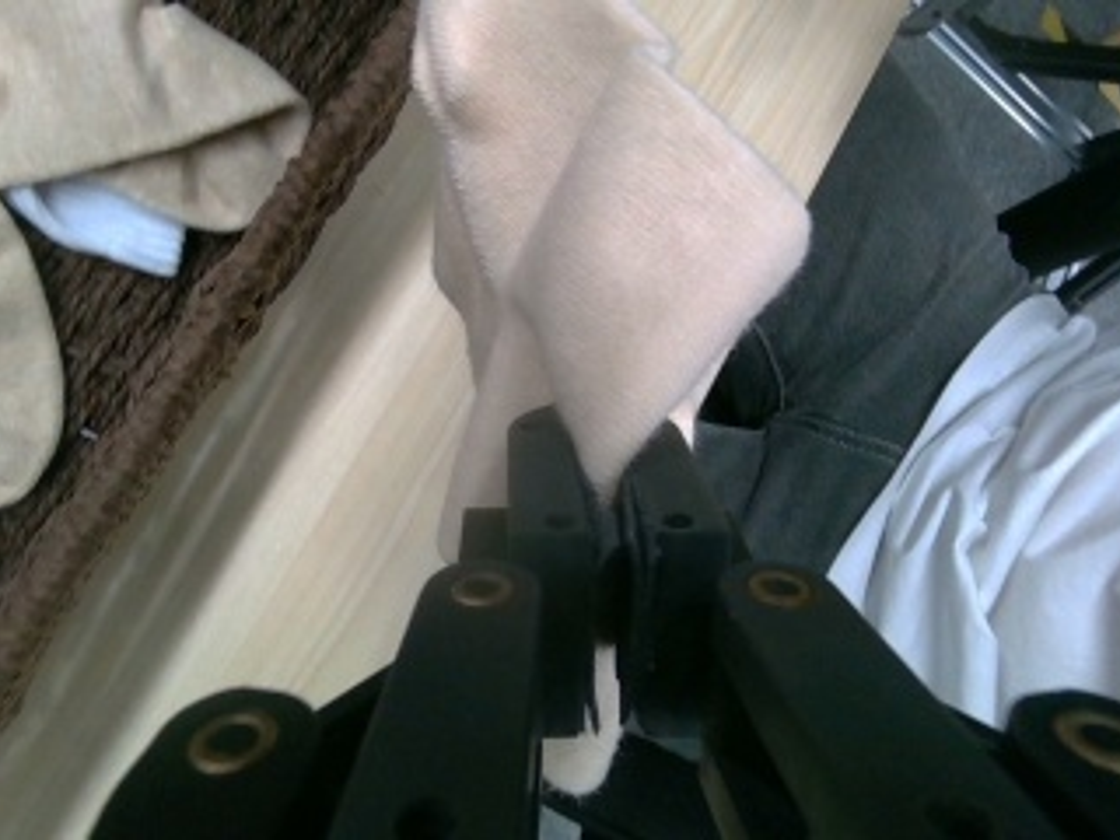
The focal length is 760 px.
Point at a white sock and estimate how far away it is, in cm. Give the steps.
Pixel: (85, 215)
Edges: (84, 249), (105, 186)
Apparent size = sqrt((105 - 84)^2 + (249 - 186)^2) = 66 px
Actual size: about 1.9 cm
Depth = focal length * actual size / apparent size = 760 * 1.9 / 66 = 21.9 cm
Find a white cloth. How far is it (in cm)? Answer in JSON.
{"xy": [1048, 561], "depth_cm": 33.5}
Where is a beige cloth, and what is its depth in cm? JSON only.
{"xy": [624, 225], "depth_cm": 9.7}
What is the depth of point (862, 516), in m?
0.403
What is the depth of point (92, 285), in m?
0.228
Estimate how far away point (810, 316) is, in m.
0.437
